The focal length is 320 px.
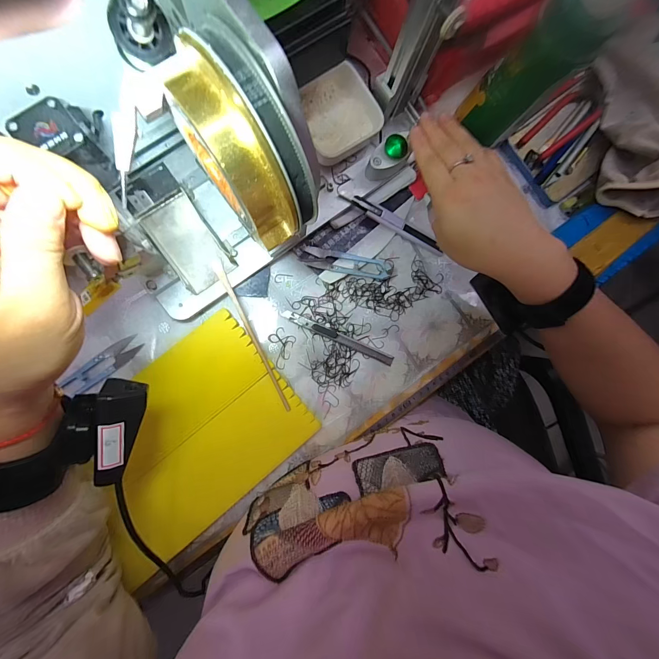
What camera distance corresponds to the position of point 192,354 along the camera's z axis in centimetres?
31.8

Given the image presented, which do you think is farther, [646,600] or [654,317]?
[654,317]

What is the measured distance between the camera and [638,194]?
0.35 meters

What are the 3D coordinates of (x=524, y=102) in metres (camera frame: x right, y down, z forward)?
(0.186, -0.217, 0.305)

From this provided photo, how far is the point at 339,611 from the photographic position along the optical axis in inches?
8.17

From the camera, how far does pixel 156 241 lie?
12.26 inches

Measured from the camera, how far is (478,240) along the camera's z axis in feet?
0.90

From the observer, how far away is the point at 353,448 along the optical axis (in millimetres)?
313

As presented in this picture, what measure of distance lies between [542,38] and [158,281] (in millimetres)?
396

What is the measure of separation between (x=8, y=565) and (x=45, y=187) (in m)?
0.22

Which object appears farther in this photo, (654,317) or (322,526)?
(654,317)

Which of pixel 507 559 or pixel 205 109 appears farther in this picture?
pixel 507 559

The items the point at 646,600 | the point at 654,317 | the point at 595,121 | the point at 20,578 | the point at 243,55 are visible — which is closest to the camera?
the point at 243,55

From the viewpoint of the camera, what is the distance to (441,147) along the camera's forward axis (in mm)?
291

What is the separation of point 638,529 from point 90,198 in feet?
1.13

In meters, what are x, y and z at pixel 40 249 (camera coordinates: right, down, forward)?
(-0.124, -0.035, 0.138)

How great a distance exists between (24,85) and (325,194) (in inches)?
9.49

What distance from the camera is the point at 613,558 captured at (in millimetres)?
188

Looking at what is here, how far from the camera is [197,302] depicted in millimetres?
320

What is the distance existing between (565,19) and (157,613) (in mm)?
819

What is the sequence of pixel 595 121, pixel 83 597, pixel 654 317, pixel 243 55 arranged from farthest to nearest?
1. pixel 654 317
2. pixel 595 121
3. pixel 83 597
4. pixel 243 55

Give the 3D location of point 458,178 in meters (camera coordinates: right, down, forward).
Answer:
(0.112, -0.132, 0.279)

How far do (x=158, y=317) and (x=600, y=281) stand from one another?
49.2 centimetres
